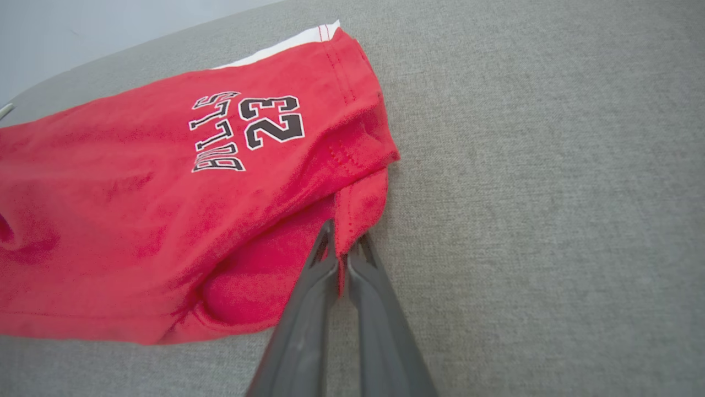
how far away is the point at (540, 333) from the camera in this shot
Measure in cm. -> 8.6
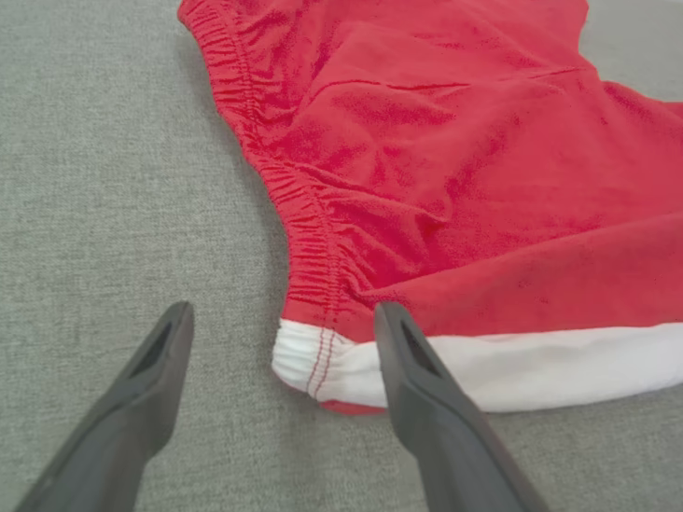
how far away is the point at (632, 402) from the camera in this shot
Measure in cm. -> 17.6
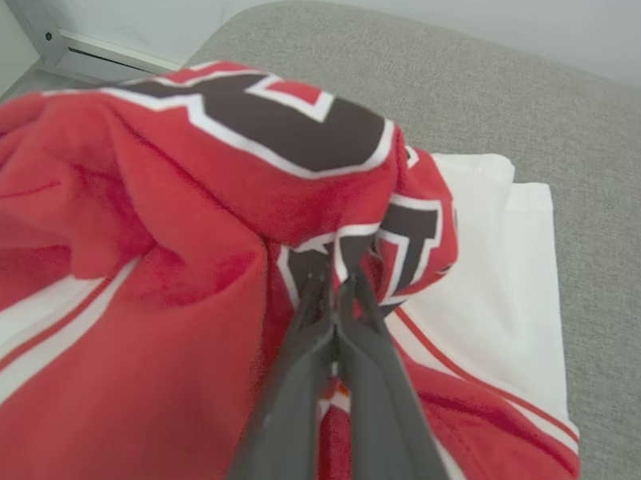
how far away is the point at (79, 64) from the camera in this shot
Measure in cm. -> 63.0
